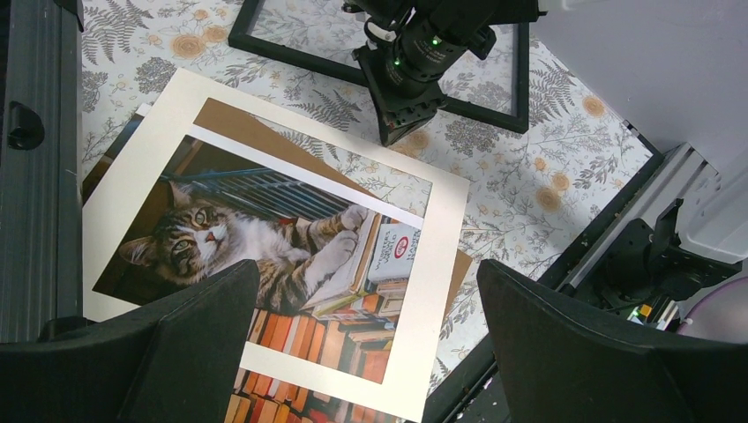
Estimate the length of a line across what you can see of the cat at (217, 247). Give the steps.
Real span ≈ 21.8 cm
Edge pixels: (139, 238), (344, 262)
Span in pixels = √((344 − 139)² + (262 − 238)²) = 206 px
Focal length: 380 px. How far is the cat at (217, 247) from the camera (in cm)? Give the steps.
Distance from the camera = focal length × real span ÷ span in pixels = 380 × 21.8 ÷ 206 = 40.2 cm
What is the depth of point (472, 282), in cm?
46.4
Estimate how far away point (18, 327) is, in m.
0.201
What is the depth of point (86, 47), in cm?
45.9
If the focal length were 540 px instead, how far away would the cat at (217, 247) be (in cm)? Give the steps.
Distance from the camera = focal length × real span ÷ span in pixels = 540 × 21.8 ÷ 206 = 57.1 cm
